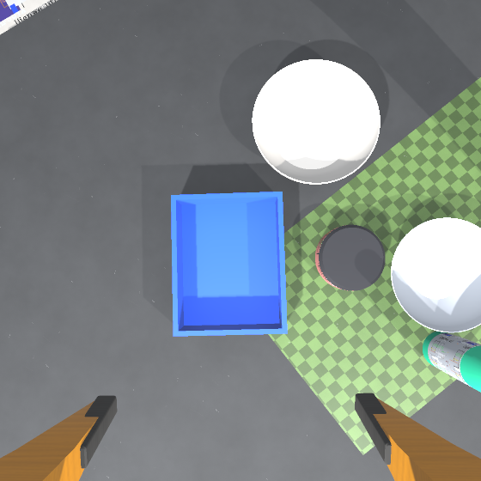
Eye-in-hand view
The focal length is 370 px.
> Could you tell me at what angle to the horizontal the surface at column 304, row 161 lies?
approximately 0 deg
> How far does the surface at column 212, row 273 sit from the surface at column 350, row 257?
approximately 7.2 inches
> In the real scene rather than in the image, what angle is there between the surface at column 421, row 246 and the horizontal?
approximately 33 deg
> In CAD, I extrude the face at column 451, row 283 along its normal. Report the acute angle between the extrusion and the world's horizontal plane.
approximately 90 deg
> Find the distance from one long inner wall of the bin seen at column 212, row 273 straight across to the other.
approximately 5.1 inches
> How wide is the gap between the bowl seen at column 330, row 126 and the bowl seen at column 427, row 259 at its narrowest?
approximately 4.1 inches
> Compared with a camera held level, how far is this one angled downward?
approximately 86 deg
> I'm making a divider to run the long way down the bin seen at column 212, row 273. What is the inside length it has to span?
approximately 6.5 inches
